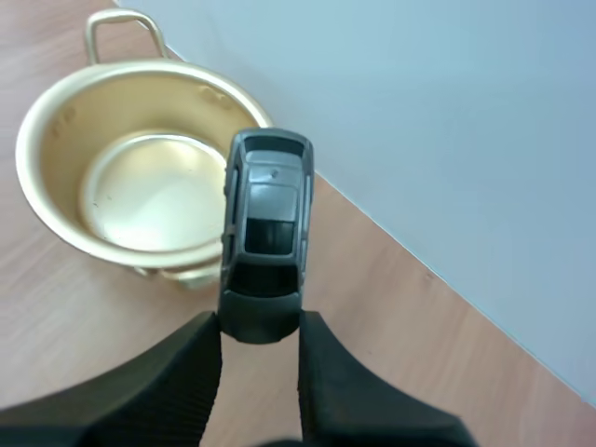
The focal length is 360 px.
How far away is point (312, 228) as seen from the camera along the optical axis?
1.064 ft

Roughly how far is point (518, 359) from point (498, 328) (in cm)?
3.1

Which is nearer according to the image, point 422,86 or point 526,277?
point 422,86

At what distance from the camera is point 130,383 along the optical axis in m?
0.068

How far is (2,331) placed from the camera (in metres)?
0.232

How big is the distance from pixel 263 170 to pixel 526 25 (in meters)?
0.157

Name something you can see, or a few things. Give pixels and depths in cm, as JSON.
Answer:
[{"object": "small dark grey toy car", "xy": [264, 234], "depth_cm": 10.6}]

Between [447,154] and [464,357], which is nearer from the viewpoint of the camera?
[447,154]

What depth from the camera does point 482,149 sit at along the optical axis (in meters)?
0.229

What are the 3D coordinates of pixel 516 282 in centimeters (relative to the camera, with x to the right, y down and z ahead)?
(17.3, 4.4, 28.6)

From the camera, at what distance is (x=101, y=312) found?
9.92 inches

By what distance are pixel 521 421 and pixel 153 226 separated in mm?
344

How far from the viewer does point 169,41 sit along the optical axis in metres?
0.362

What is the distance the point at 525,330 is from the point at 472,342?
0.155 feet

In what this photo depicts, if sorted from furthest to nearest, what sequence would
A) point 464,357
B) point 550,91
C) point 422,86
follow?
point 464,357 → point 422,86 → point 550,91

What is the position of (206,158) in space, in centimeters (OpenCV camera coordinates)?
(-8.1, -5.9, 30.9)

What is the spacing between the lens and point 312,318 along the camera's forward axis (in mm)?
110

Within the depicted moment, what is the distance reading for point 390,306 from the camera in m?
0.313
